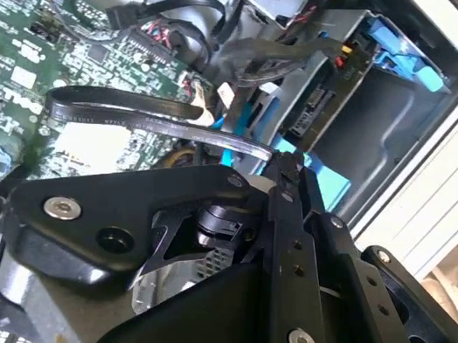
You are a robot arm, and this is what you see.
Input: what sideways direction should the board at x=41, y=58 move in to be centred in the image horizontally?
A: right
B: left
Output: A
Input: which direction does the board at x=41, y=58 need to be dragged to reach the black connector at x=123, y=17, right or left?
A: right
B: left
Output: A
